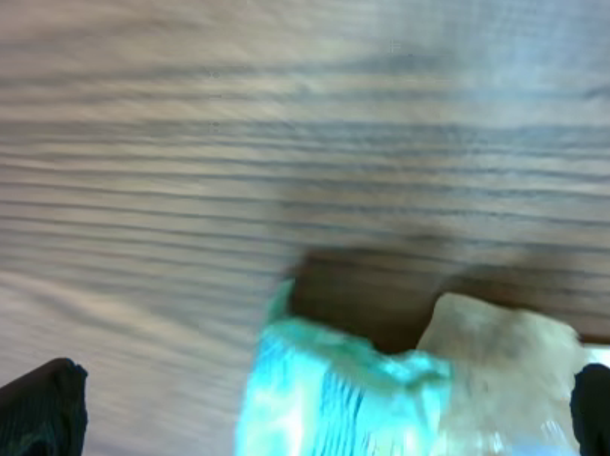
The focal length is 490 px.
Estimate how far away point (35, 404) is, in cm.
7.9
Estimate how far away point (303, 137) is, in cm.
18.5
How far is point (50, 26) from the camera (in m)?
0.194
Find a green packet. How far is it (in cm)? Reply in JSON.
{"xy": [345, 404], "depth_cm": 15.5}
